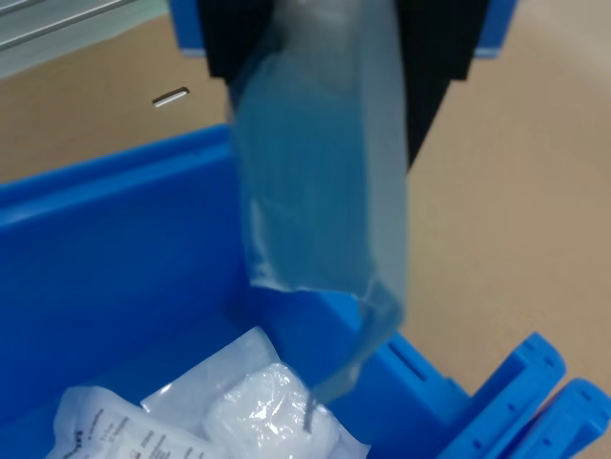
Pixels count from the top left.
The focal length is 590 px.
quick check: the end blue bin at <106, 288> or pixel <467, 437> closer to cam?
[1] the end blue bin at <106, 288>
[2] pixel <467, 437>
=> [2]
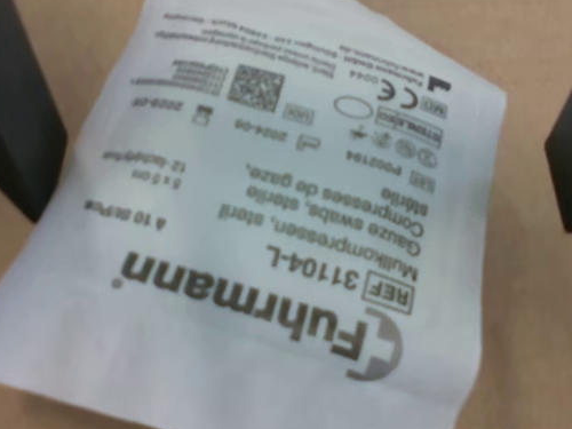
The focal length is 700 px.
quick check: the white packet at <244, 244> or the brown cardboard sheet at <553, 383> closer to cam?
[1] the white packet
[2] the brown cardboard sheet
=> [1]
